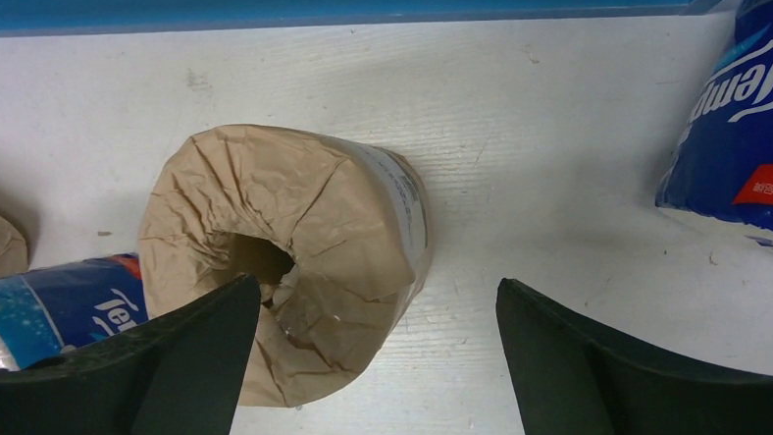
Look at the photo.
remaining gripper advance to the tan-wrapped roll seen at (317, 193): 2.0cm
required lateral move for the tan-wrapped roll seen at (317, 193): Left
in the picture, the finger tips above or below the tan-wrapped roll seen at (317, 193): Below
